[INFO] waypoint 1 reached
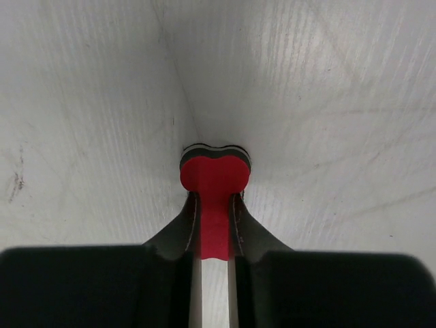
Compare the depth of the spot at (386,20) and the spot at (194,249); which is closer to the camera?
the spot at (194,249)
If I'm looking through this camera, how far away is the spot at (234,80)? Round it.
5 inches
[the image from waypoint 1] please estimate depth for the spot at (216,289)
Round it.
8 inches
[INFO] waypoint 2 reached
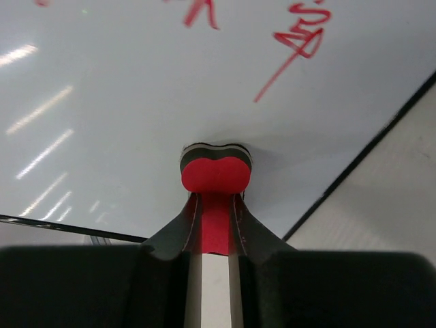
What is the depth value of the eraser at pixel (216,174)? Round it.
5 inches
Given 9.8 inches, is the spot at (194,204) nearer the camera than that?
yes
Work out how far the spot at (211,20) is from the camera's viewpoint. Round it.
5 inches
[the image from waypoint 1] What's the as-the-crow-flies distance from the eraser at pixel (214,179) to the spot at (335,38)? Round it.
3 inches
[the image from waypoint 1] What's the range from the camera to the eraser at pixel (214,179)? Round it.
5 inches
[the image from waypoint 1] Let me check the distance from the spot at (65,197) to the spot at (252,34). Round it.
6 inches
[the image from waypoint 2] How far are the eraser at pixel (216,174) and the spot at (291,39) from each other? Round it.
3 inches
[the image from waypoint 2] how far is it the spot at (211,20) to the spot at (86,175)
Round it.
4 inches
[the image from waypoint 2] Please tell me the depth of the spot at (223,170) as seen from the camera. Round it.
5 inches
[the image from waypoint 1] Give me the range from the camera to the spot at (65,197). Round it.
7 inches
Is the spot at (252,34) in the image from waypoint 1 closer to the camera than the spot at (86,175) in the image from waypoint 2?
yes
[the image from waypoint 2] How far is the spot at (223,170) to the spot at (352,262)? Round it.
4 inches
